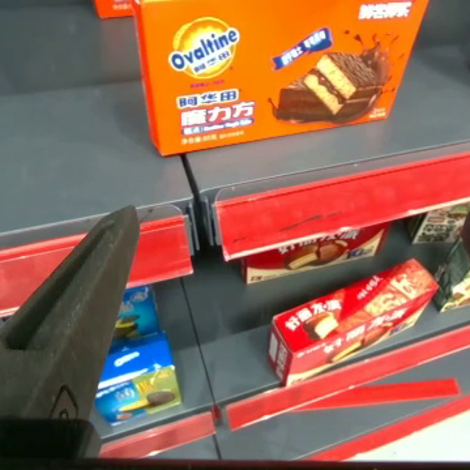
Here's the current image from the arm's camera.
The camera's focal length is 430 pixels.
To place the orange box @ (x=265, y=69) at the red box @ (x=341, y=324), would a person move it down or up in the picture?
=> down
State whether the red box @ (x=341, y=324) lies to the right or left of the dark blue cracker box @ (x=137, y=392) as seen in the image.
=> right
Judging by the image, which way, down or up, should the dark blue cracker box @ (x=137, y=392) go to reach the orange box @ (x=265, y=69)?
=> up
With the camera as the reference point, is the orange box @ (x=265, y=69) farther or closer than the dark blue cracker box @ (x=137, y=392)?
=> closer
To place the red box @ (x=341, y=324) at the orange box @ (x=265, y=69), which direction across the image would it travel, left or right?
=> left
